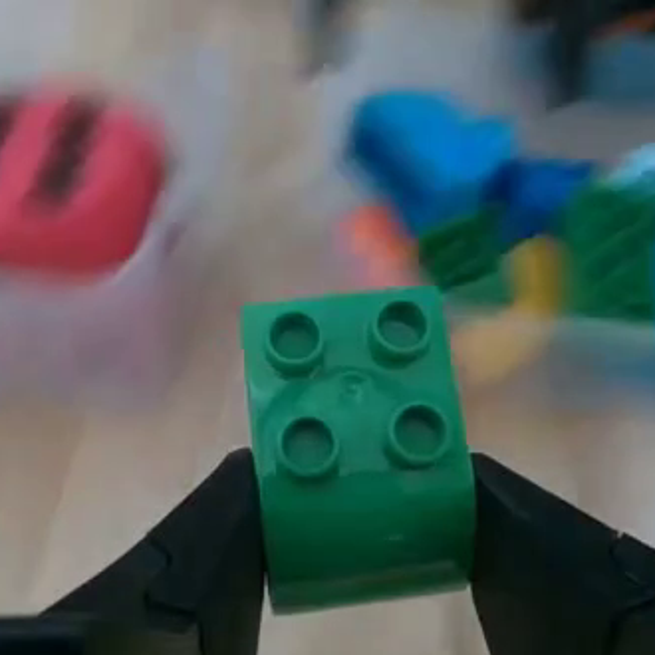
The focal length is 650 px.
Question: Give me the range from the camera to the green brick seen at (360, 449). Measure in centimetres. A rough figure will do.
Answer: 9

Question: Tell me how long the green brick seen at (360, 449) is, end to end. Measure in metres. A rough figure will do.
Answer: 0.05

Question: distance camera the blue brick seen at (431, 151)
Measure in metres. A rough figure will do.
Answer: 0.25

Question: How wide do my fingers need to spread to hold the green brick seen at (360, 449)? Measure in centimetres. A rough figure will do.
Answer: 3

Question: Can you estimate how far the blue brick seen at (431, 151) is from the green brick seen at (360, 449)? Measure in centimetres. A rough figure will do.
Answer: 19

